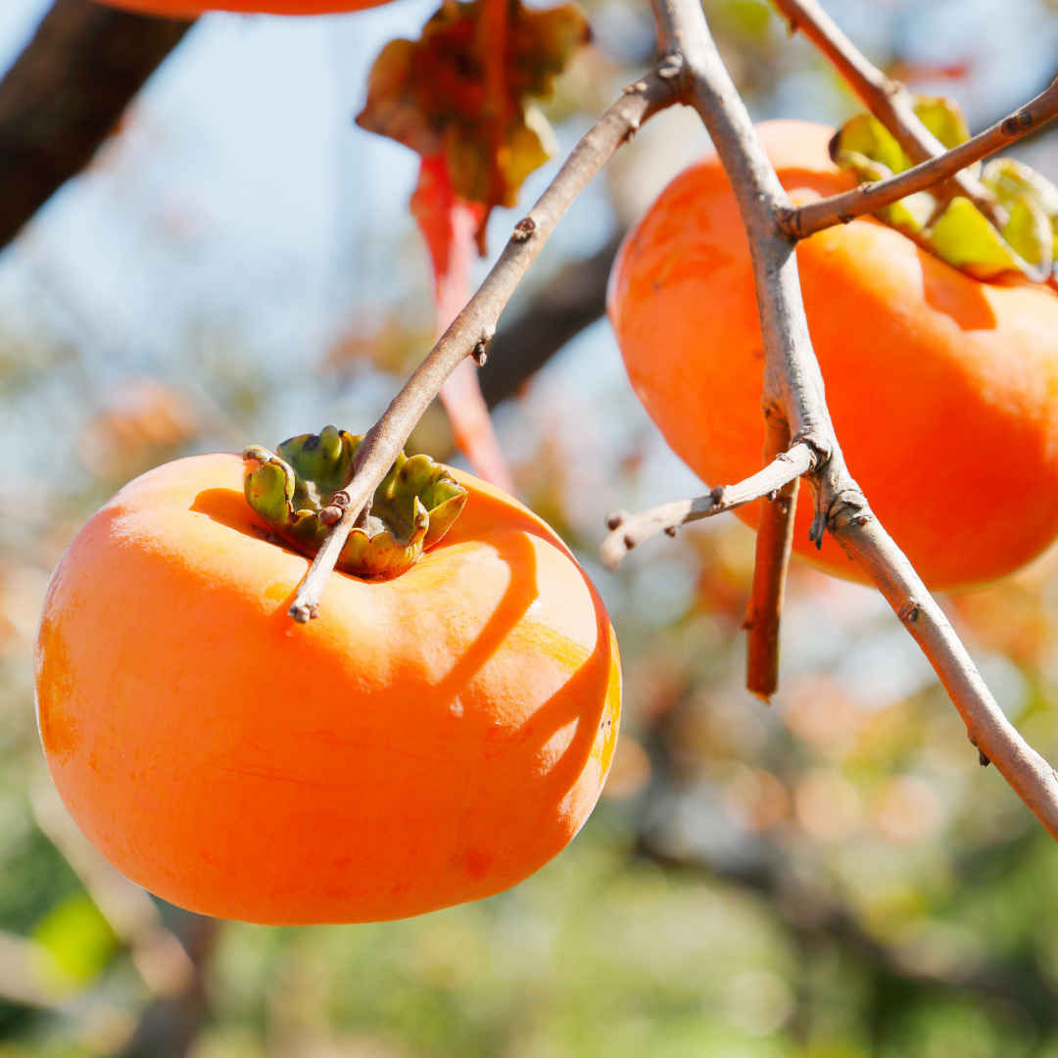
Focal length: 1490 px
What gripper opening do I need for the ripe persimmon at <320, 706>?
roughly 3.0 inches
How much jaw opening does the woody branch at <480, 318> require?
roughly 0.2 inches
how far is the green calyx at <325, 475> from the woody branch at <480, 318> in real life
roughly 1.6 inches
